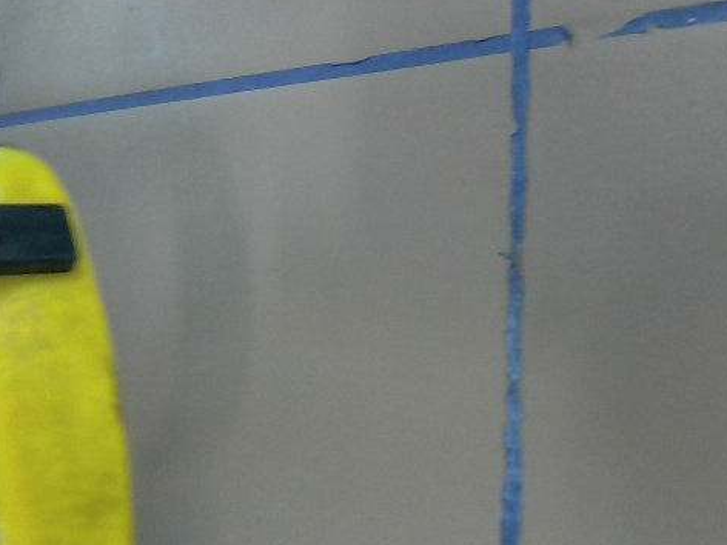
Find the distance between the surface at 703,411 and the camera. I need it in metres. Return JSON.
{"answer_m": 0.304}
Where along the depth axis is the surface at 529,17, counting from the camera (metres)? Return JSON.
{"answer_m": 0.357}
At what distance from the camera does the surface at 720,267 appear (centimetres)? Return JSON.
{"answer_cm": 30.7}
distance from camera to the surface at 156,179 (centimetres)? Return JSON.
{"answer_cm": 45.5}
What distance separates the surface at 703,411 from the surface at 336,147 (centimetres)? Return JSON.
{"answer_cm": 22.9}
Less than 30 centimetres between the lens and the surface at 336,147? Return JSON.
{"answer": false}
